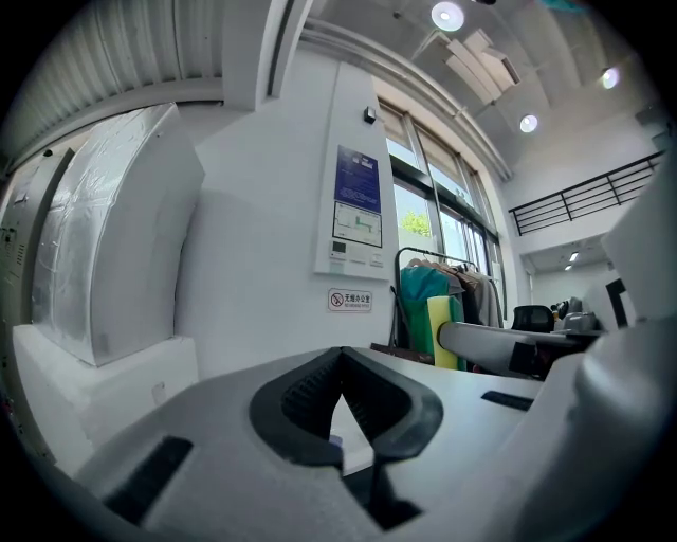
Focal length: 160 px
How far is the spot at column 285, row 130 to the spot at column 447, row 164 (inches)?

I'd say 132.6 in.

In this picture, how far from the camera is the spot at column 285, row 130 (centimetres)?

Depth: 79.9 cm.

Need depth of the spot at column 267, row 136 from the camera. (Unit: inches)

Roughly 29.4 in.

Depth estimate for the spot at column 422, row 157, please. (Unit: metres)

Approximately 1.816 m.

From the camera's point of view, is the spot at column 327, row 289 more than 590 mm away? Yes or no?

yes

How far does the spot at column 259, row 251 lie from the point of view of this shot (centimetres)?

About 66.1 cm.

